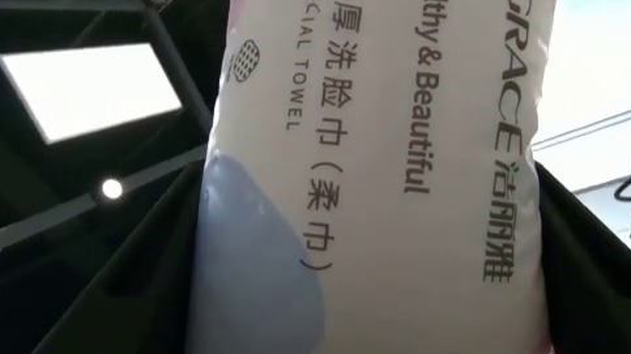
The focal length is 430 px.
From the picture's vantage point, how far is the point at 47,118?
2105mm

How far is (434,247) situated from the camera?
0.260 feet

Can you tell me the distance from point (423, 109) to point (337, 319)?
1.69 inches

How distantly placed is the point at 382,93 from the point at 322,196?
0.075 ft

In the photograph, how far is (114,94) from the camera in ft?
8.087

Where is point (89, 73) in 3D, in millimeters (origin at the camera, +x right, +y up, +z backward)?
(-1206, 552, -2357)

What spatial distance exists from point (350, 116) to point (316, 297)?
3.5cm

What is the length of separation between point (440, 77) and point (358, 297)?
0.045 metres

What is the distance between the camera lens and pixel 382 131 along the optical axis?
0.269ft

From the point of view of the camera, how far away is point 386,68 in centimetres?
8.3

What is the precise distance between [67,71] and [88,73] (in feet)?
0.381

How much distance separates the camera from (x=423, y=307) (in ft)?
0.257

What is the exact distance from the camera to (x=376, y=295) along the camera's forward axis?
0.258ft

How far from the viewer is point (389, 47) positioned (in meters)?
0.084

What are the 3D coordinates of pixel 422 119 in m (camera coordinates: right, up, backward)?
(0.020, 0.011, -0.082)

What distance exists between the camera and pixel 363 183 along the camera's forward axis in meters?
0.081

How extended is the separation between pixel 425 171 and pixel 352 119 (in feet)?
0.056

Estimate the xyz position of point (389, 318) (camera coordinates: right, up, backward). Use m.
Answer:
(0.014, -0.026, -0.078)
